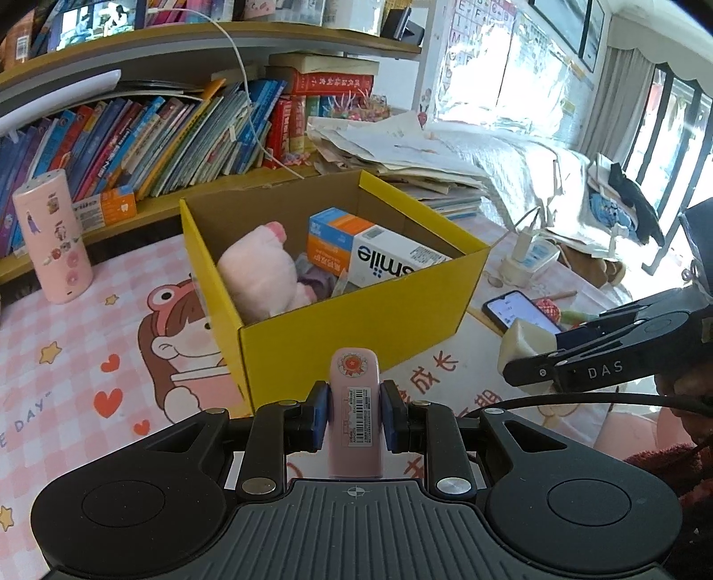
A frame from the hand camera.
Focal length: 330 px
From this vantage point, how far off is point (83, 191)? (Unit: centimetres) About 37.8 centimetres.
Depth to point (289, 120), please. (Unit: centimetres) Depth: 61.4 centimetres.
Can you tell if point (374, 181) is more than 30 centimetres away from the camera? Yes
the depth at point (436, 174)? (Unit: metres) Around 0.494 metres.
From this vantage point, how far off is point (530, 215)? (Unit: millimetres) The depth is 1316 millimetres.
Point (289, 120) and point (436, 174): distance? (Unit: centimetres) Straight line: 34.7 centimetres.
